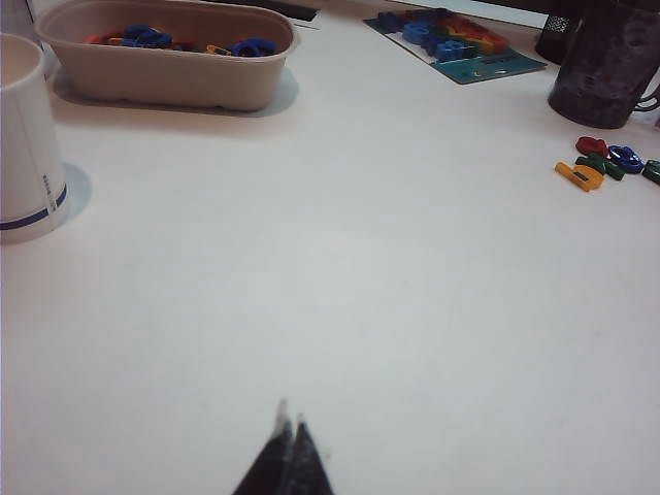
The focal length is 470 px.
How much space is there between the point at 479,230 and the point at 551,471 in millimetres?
146

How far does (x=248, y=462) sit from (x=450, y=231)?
0.586ft

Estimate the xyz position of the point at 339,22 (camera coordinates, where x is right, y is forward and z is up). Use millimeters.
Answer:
(4, 544, 258)

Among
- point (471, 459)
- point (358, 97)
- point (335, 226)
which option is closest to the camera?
point (471, 459)

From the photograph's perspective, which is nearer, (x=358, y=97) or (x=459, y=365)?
(x=459, y=365)

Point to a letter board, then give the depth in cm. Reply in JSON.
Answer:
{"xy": [459, 35], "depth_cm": 51.9}

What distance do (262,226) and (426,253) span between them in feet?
0.320

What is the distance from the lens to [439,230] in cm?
29.1

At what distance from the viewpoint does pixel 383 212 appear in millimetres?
297

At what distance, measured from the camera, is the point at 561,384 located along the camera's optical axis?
0.219m

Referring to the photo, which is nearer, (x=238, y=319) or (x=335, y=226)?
(x=238, y=319)

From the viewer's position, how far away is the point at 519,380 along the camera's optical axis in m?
0.218

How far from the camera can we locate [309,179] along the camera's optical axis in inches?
12.36

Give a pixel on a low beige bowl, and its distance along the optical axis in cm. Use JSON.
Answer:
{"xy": [166, 62], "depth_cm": 32.6}

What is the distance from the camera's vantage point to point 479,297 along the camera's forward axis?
253 mm

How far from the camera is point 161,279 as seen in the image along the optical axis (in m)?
0.237

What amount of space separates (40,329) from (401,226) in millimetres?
196

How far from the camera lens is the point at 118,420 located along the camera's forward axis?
0.184 meters

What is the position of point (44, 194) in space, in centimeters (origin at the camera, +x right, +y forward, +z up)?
(-14.7, 23.7, 2.6)
